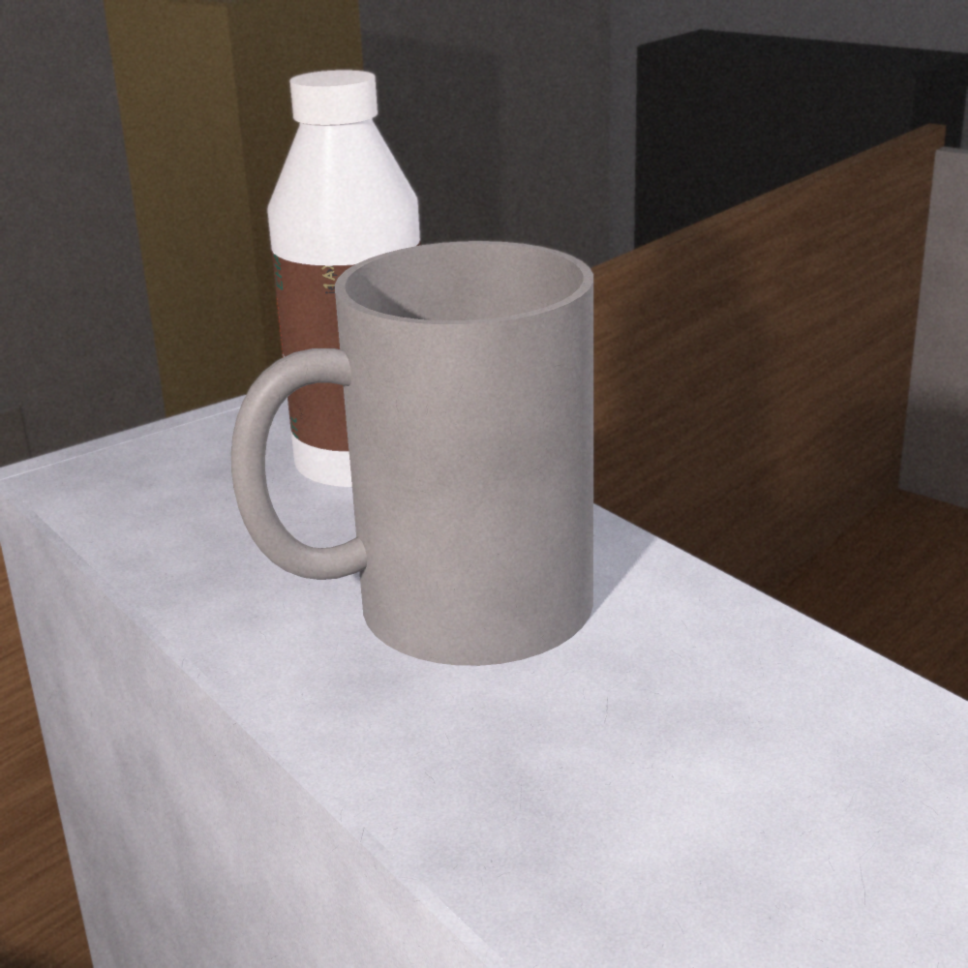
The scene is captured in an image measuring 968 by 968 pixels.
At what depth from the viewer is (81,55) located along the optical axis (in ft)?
10.38

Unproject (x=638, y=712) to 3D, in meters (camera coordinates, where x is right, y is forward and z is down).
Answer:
(0.044, 0.399, 0.066)

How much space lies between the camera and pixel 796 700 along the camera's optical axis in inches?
15.80

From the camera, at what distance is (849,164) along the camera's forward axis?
144.3 centimetres

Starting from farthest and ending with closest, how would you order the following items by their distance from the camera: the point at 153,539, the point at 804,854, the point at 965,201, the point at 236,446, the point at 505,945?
the point at 965,201 > the point at 153,539 > the point at 236,446 > the point at 804,854 > the point at 505,945

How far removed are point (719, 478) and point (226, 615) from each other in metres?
1.00

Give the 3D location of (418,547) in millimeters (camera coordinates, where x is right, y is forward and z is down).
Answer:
(-19, 408, 19)

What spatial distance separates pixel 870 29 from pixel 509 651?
4.03 m

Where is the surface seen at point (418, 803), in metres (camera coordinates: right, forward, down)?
(-0.017, 0.366, 0.084)

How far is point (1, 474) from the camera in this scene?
0.55m

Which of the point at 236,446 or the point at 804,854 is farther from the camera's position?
the point at 236,446

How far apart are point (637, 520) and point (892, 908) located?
3.200 ft

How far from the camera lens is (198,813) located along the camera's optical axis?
0.46 meters

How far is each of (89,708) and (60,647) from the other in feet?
0.09

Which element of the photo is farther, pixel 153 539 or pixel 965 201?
pixel 965 201

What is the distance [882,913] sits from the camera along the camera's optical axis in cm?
32.6

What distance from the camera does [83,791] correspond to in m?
0.58

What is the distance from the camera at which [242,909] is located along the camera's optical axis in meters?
0.45

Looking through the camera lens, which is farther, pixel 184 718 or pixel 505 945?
pixel 184 718

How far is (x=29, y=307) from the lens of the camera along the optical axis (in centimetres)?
323.9

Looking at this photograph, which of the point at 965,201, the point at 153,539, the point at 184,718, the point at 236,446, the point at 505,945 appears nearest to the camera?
the point at 505,945

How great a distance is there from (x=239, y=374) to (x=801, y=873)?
1.57 metres

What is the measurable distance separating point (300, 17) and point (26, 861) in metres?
1.14
